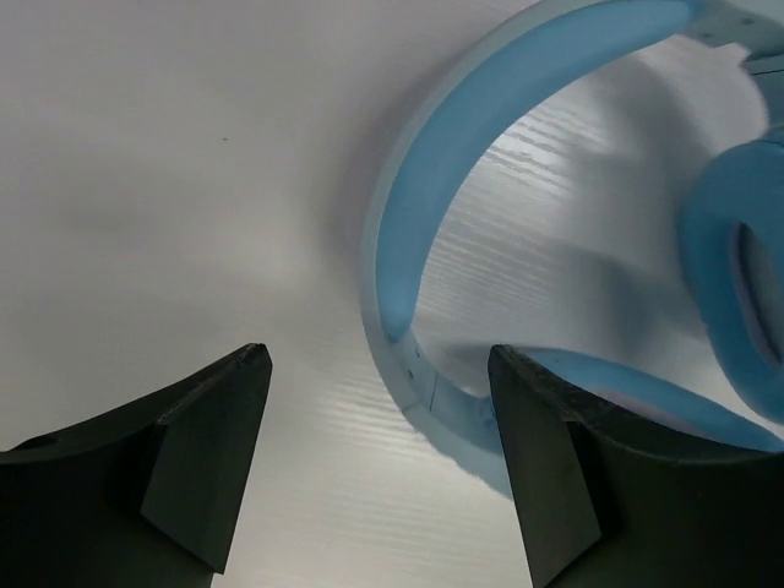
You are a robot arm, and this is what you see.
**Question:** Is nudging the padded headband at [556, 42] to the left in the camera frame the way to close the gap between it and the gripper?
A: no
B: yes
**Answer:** B

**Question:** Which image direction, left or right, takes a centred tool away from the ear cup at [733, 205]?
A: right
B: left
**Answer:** B

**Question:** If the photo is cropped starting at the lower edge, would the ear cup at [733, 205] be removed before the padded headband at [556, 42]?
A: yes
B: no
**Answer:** A

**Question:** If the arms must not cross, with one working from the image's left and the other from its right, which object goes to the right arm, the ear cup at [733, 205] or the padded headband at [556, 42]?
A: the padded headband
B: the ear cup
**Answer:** B

